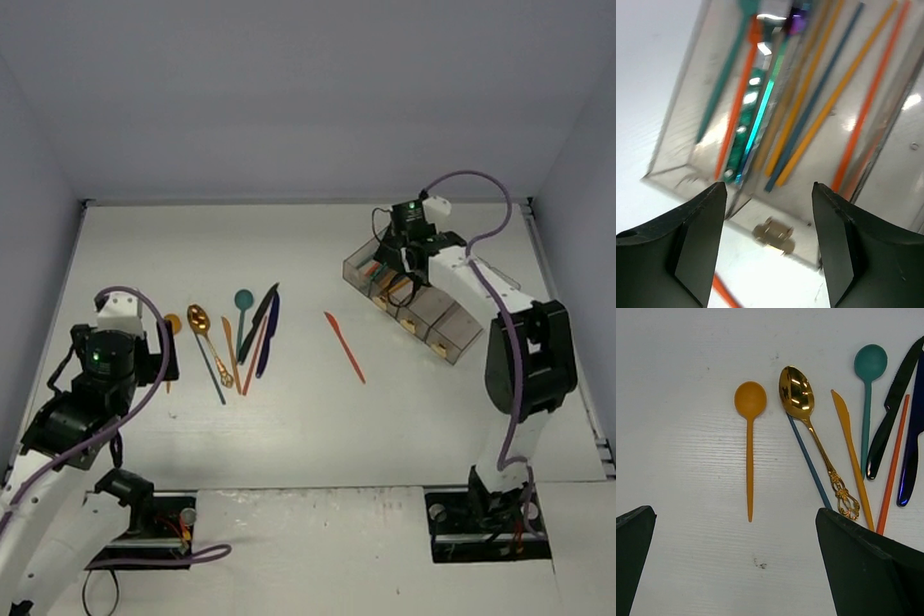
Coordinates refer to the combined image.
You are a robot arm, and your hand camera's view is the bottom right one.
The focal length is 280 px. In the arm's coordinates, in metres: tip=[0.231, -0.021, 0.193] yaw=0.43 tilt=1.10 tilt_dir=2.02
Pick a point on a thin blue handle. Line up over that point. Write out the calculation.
Thin blue handle: at (808, 459)
Where the gripper would land: (747, 528)
Offset right in the picture ≈ 0.075 m
Offset up in the picture ≈ 0.084 m
Picture right, in the arm's axes = (cos(yaw), sin(yaw)) = (cos(0.43), sin(0.43)) = (0.909, 0.417)
Picture up, in the arm's axes = (-sin(yaw), cos(yaw)) = (-0.417, 0.909)
Move = offset right × picture right + offset up × picture up = 0.075 × (0.909, 0.417) + 0.084 × (-0.417, 0.909) = (0.033, 0.108) m
Target = tip + move = (0.231, -0.021) + (0.033, 0.108) = (0.264, 0.087) m
Distance to move = √(0.033² + 0.108²) = 0.113 m
Lined up before the move (within 0.02 m)? 0.113 ≥ 0.02, so no
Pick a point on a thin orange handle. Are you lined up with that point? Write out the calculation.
Thin orange handle: at (893, 459)
Where the gripper would land: (747, 528)
Offset right in the picture ≈ 0.180 m
Offset up in the picture ≈ 0.083 m
Picture right, in the arm's axes = (cos(yaw), sin(yaw)) = (cos(0.43), sin(0.43)) = (0.909, 0.417)
Picture up, in the arm's axes = (-sin(yaw), cos(yaw)) = (-0.417, 0.909)
Move = offset right × picture right + offset up × picture up = 0.180 × (0.909, 0.417) + 0.083 × (-0.417, 0.909) = (0.129, 0.151) m
Target = tip + move = (0.231, -0.021) + (0.129, 0.151) = (0.360, 0.130) m
Distance to move = √(0.129² + 0.151²) = 0.199 m
Lined up (within 0.02 m)? 0.199 ≥ 0.02, so no
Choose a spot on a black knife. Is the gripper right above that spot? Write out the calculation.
Black knife: at (896, 399)
Where the gripper would land: (747, 528)
Offset right in the picture ≈ 0.190 m
Offset up in the picture ≈ 0.162 m
Picture right, in the arm's axes = (cos(yaw), sin(yaw)) = (cos(0.43), sin(0.43)) = (0.909, 0.417)
Picture up, in the arm's axes = (-sin(yaw), cos(yaw)) = (-0.417, 0.909)
Move = offset right × picture right + offset up × picture up = 0.190 × (0.909, 0.417) + 0.162 × (-0.417, 0.909) = (0.105, 0.226) m
Target = tip + move = (0.231, -0.021) + (0.105, 0.226) = (0.336, 0.205) m
Distance to move = √(0.105² + 0.226²) = 0.249 m
Lined up (within 0.02 m)? 0.249 ≥ 0.02, so no
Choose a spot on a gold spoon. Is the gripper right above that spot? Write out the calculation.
Gold spoon: at (797, 390)
Where the gripper would land: (747, 528)
Offset right in the picture ≈ 0.062 m
Offset up in the picture ≈ 0.166 m
Picture right, in the arm's axes = (cos(yaw), sin(yaw)) = (cos(0.43), sin(0.43)) = (0.909, 0.417)
Picture up, in the arm's axes = (-sin(yaw), cos(yaw)) = (-0.417, 0.909)
Move = offset right × picture right + offset up × picture up = 0.062 × (0.909, 0.417) + 0.166 × (-0.417, 0.909) = (-0.013, 0.177) m
Target = tip + move = (0.231, -0.021) + (-0.013, 0.177) = (0.218, 0.156) m
Distance to move = √((-0.013)² + 0.177²) = 0.177 m
Lined up (within 0.02 m)? 0.177 ≥ 0.02, so no
